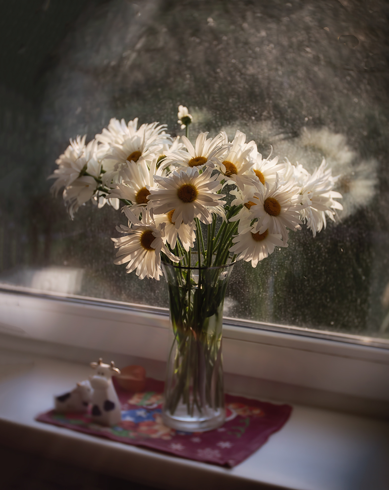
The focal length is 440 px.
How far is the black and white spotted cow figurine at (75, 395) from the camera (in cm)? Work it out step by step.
Opposite edges: (54, 397), (91, 397)
Physical size ≈ 6.1 cm
Size in pixels = 91 - 54 = 37 px
Depth = focal length × physical size / size in pixels = 440 × 6.1 / 37 = 72.5 cm
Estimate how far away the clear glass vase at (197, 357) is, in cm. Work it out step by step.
Opposite edges: (197, 267), (195, 431)
Physical size ≈ 25.0 cm
Size in pixels = √((197 - 195)² + (431 - 267)²) = 164 px
Depth = focal length × physical size / size in pixels = 440 × 25.0 / 164 = 67.1 cm
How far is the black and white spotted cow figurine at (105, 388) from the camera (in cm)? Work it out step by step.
Opposite edges: (100, 358), (102, 424)
Physical size ≈ 10.7 cm
Size in pixels = √((102 - 100)² + (424 - 358)²) = 66 px
Depth = focal length × physical size / size in pixels = 440 × 10.7 / 66 = 71.3 cm
